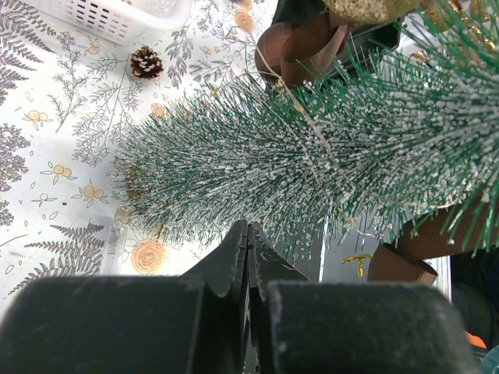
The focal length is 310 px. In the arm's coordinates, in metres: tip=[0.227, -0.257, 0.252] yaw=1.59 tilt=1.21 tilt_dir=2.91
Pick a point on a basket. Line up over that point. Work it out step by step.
Basket: pixel (132, 15)
Spot straight below the gripper: (131, 253)
Offset right in the picture: about -0.048 m
Offset up in the picture: about 0.209 m
Picture right, in the arm's axes = (cos(yaw), sin(yaw)) = (cos(1.59), sin(1.59)) = (-0.019, 1.000)
Picture up, in the arm's axes = (-sin(yaw), cos(yaw)) = (-1.000, -0.019)
Move = offset right * picture right + offset up * picture up = -0.048 * (-0.019, 1.000) + 0.209 * (-1.000, -0.019) = (-0.208, -0.052) m
Target = tip + move = (0.227, -0.257) + (-0.208, -0.052) = (0.019, -0.309) m
Distance to move = sqrt((-0.208)^2 + (-0.052)^2) = 0.214 m
Lined up already (within 0.02 m)? 0.214 >= 0.02, so no
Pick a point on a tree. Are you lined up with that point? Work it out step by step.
Tree: pixel (395, 142)
Spot straight below the gripper: (131, 253)
Offset right in the picture: about 0.020 m
Offset up in the picture: about 0.026 m
Picture right, in the arm's axes = (cos(yaw), sin(yaw)) = (cos(1.59), sin(1.59)) = (-0.019, 1.000)
Picture up, in the arm's axes = (-sin(yaw), cos(yaw)) = (-1.000, -0.019)
Move = offset right * picture right + offset up * picture up = 0.020 * (-0.019, 1.000) + 0.026 * (-1.000, -0.019) = (-0.026, 0.020) m
Target = tip + move = (0.227, -0.257) + (-0.026, 0.020) = (0.201, -0.237) m
Distance to move = sqrt((-0.026)^2 + 0.020^2) = 0.033 m
Lined up (within 0.02 m)? 0.033 >= 0.02, so no
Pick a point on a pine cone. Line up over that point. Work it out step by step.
Pine cone: pixel (146, 64)
Spot straight below the gripper: (131, 253)
Offset right in the picture: about -0.016 m (measured in the arm's xy plane; from this camera angle, the point appears right of the landing spot)
Offset up in the picture: about 0.219 m
Picture right, in the arm's axes = (cos(yaw), sin(yaw)) = (cos(1.59), sin(1.59)) = (-0.019, 1.000)
Picture up, in the arm's axes = (-sin(yaw), cos(yaw)) = (-1.000, -0.019)
Move = offset right * picture right + offset up * picture up = -0.016 * (-0.019, 1.000) + 0.219 * (-1.000, -0.019) = (-0.219, -0.020) m
Target = tip + move = (0.227, -0.257) + (-0.219, -0.020) = (0.008, -0.277) m
Distance to move = sqrt((-0.219)^2 + (-0.020)^2) = 0.220 m
Lined up already (within 0.02 m)? 0.220 >= 0.02, so no
